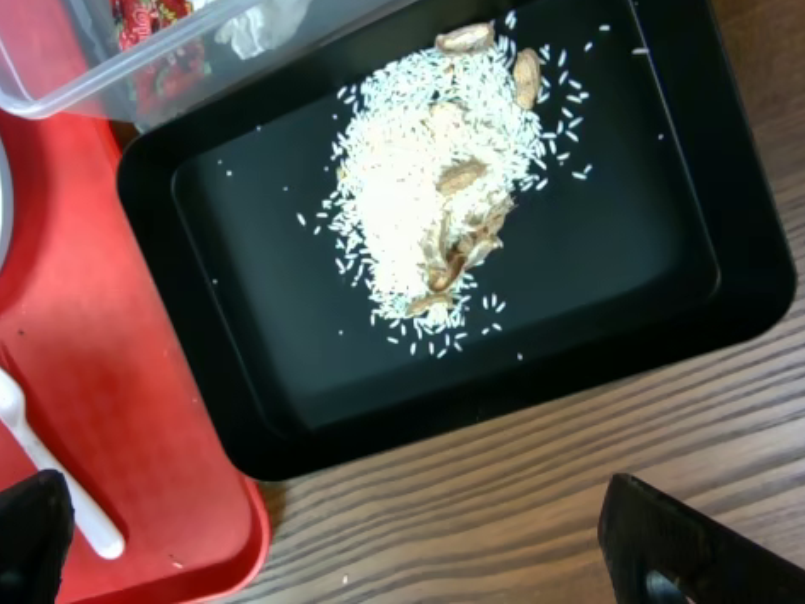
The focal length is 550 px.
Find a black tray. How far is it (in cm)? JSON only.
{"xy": [640, 273], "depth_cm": 27.0}
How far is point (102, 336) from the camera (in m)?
0.328
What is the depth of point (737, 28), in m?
0.248
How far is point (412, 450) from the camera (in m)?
0.306
